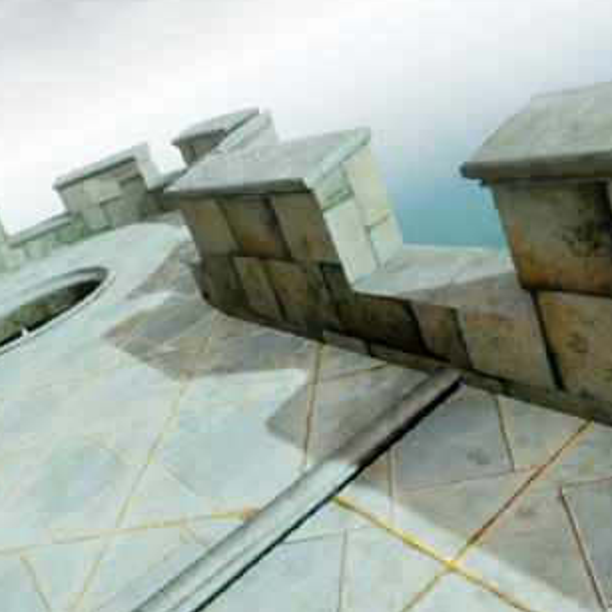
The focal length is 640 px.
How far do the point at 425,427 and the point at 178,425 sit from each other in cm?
195

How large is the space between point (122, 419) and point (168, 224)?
7.44 meters

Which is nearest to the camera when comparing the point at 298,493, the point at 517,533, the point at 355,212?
the point at 517,533

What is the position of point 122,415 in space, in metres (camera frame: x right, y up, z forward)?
(-1.59, -0.93, 5.41)

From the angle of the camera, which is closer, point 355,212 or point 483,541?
point 483,541

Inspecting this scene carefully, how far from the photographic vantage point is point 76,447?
5.17 m

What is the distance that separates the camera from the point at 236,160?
5.60 meters

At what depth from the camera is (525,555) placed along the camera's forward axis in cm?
298

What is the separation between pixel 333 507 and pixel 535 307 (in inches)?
58.0

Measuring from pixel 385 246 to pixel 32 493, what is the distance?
10.6ft

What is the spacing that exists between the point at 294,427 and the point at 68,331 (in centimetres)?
483

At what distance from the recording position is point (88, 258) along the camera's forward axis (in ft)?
39.6

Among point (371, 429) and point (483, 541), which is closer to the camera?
point (483, 541)

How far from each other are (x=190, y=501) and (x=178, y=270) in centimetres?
530

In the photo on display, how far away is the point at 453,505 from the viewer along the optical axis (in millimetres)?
3355

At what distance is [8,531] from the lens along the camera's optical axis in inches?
173

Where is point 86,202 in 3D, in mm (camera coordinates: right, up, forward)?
(-4935, 2324, 13587)

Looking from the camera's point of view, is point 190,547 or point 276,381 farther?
point 276,381

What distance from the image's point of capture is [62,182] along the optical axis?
13342 millimetres

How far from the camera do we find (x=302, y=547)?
11.2 ft

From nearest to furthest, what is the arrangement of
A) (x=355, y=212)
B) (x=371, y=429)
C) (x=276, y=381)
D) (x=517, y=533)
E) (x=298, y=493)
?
(x=517, y=533), (x=298, y=493), (x=371, y=429), (x=355, y=212), (x=276, y=381)

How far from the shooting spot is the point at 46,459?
516 centimetres

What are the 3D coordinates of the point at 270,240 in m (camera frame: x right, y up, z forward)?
(-0.31, 0.54, 5.14)
